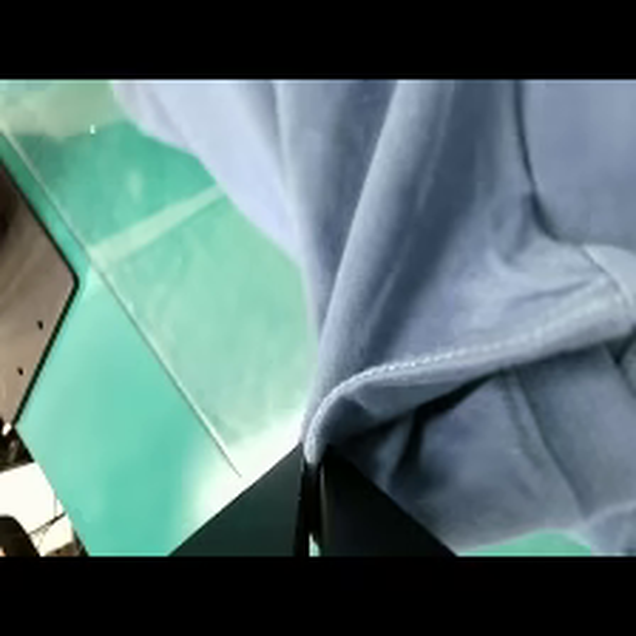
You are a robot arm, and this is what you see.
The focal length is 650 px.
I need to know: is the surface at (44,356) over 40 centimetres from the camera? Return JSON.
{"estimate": true}
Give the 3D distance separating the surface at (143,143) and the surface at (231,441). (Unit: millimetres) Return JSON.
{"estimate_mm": 180}
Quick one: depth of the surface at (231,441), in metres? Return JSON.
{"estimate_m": 0.381}
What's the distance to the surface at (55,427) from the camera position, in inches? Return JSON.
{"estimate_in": 20.1}
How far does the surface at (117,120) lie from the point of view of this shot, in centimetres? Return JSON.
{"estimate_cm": 38.5}
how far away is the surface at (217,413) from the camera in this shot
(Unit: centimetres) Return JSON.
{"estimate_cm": 38.4}
